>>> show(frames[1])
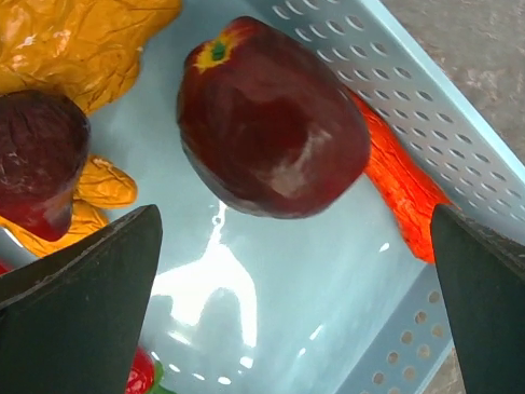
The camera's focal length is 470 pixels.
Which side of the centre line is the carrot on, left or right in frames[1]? right
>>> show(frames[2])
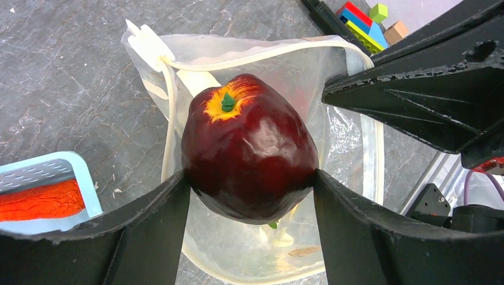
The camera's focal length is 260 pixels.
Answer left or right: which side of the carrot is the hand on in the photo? right
